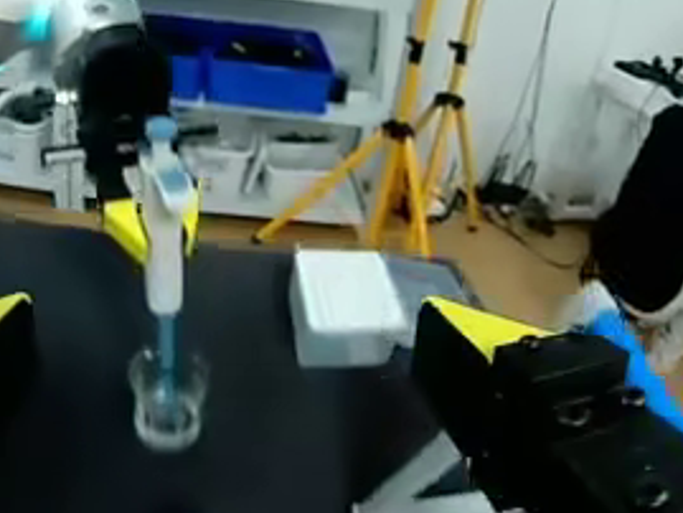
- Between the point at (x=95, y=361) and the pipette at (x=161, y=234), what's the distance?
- A string stretched from the point at (x=95, y=361) to the pipette at (x=161, y=234) would measure 27 centimeters.
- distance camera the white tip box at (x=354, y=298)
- The white tip box at (x=354, y=298) lies at roughly 58 centimeters from the camera.
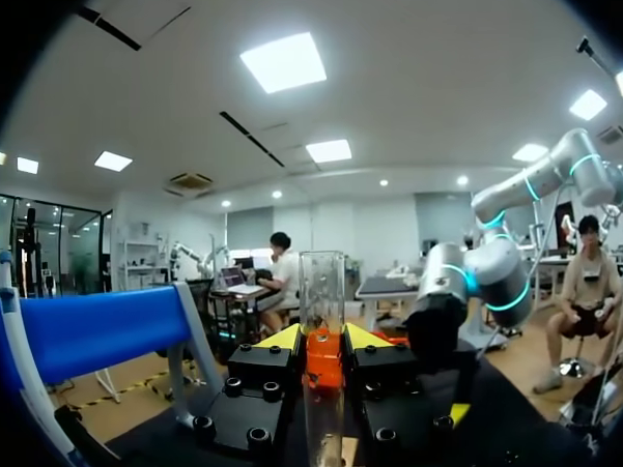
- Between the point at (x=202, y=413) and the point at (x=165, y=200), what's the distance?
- A string stretched from the point at (x=202, y=413) to the point at (x=165, y=200) would measure 519 centimeters.
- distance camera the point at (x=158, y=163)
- The point at (x=158, y=163) lies at roughly 275 centimeters from the camera.
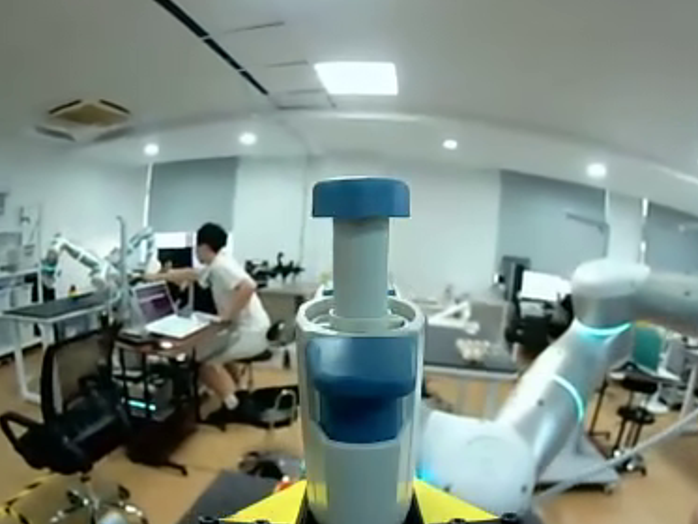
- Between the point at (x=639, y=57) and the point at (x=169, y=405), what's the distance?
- A string stretched from the point at (x=639, y=57) to the point at (x=169, y=405) would measure 383 centimeters.
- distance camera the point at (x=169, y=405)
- The point at (x=169, y=405) lies at roughly 240 centimeters from the camera.
